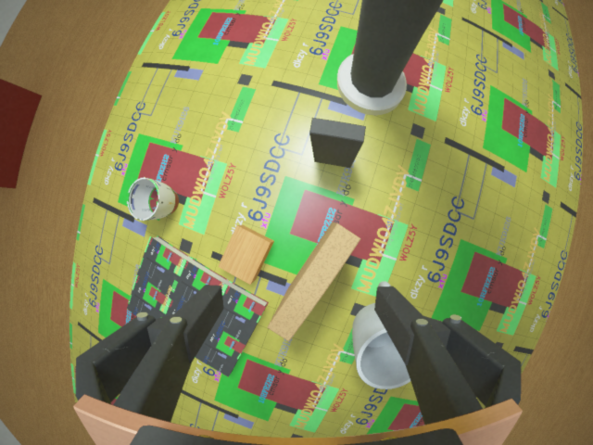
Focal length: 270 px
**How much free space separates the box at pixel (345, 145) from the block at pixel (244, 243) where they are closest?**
Approximately 109 millimetres.

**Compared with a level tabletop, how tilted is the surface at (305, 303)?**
Approximately 0 deg.

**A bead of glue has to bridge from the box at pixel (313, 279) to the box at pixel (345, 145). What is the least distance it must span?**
Approximately 68 millimetres.

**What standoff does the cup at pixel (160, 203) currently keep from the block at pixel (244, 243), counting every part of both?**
Approximately 89 millimetres.

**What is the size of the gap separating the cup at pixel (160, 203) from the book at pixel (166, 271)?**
Approximately 29 millimetres.

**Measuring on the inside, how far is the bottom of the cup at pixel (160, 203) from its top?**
Approximately 55 millimetres.

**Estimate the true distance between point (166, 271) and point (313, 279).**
Approximately 229 millimetres.

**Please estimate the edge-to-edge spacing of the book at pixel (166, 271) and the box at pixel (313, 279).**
Approximately 33 millimetres.

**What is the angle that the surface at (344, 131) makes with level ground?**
Approximately 0 deg.

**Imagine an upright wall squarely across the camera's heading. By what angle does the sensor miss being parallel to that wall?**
Approximately 84 deg.

